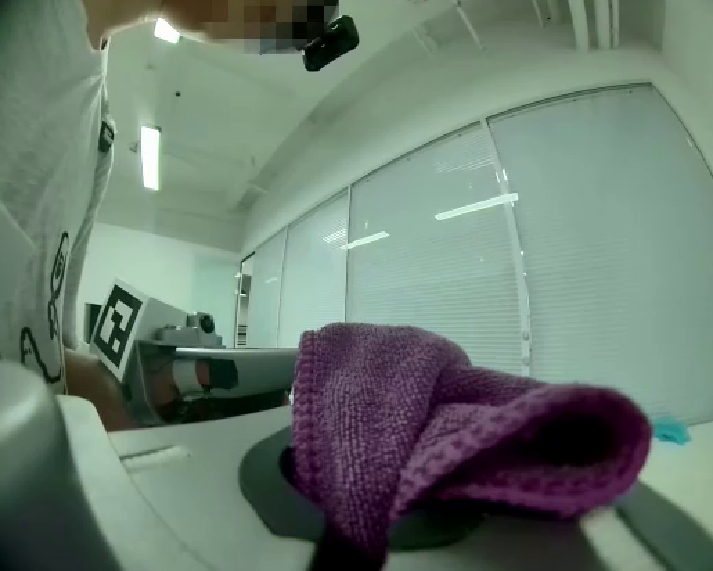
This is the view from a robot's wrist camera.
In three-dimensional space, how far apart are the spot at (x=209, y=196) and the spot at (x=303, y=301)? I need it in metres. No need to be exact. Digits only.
3.23
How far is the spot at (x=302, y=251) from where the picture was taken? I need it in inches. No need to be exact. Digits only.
84
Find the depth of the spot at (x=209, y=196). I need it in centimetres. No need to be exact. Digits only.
339
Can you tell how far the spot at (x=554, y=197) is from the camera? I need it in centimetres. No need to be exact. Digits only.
66
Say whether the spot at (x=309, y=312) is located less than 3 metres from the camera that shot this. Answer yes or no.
Yes.
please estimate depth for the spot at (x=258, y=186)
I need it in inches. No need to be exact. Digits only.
120
